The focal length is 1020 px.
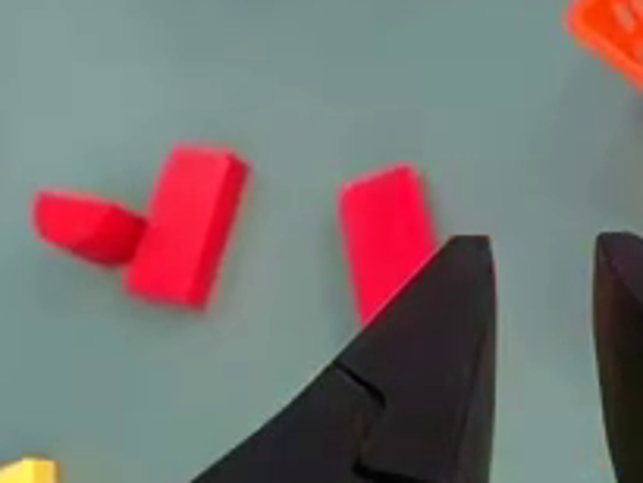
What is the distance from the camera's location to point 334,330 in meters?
0.375

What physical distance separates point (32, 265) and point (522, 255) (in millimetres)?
211

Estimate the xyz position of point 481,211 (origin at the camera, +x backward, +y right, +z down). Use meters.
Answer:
(-0.363, 0.058, -0.011)

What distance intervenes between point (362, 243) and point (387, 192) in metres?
0.020

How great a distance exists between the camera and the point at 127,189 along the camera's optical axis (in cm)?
43.9

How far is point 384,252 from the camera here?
0.362 meters

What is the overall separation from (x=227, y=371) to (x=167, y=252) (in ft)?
0.168

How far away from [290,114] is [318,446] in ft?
1.166

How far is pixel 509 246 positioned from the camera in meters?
0.355

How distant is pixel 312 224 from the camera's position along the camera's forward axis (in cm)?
39.4

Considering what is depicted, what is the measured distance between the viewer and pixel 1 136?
1.582ft

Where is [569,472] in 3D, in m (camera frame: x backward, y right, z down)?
(-0.322, 0.078, 0.072)

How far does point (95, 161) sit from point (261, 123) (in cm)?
8.0

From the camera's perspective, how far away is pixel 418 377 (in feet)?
0.244

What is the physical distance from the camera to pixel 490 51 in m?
0.383

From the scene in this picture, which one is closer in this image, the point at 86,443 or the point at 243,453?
the point at 243,453

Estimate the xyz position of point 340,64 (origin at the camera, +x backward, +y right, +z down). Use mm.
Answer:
(-413, 8, -72)

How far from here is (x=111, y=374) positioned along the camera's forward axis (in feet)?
1.351

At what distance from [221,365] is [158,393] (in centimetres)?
2.7
